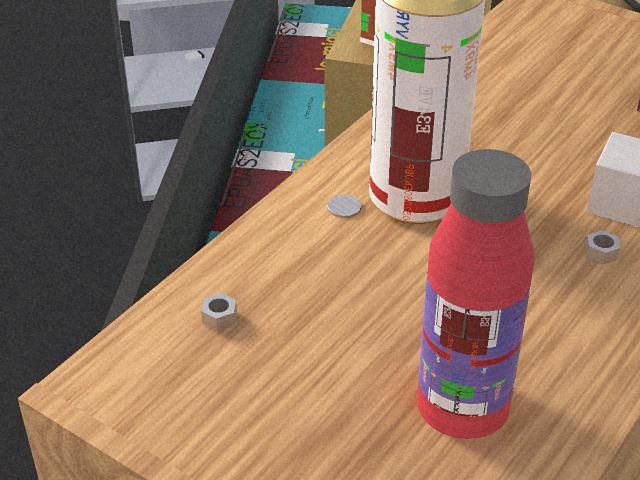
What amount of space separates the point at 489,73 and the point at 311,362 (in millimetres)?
283

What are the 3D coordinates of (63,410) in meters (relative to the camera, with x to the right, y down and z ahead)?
(-0.117, 0.078, 0.507)

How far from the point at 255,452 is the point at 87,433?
76 millimetres

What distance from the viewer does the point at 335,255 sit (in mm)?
590

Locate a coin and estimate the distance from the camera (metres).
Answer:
(344, 206), 0.618 metres

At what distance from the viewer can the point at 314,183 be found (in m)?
0.638

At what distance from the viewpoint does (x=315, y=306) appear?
560 mm

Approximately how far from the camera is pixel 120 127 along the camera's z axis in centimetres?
280.5

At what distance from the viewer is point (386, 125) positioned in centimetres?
57.4

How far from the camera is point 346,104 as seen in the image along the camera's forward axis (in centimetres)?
96.3

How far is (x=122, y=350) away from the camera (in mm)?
537

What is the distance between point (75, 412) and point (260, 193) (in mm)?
950

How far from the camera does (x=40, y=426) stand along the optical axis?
51.4 cm

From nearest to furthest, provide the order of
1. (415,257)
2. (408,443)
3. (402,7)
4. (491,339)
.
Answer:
(491,339) → (408,443) → (402,7) → (415,257)

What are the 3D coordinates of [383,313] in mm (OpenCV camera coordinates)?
(32, 37, 556)

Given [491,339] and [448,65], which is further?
[448,65]

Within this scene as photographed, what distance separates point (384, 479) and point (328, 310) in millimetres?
107

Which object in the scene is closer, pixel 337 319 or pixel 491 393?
pixel 491 393
